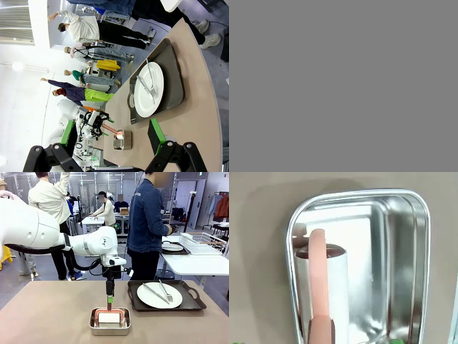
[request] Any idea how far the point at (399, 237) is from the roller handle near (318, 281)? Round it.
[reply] Around 5 inches.
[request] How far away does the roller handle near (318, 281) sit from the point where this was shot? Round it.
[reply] Around 7 inches.
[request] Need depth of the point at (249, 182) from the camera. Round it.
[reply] Around 8 inches.
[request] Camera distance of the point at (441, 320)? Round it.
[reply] Around 14 inches.
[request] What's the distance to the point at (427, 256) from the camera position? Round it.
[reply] Around 9 inches.
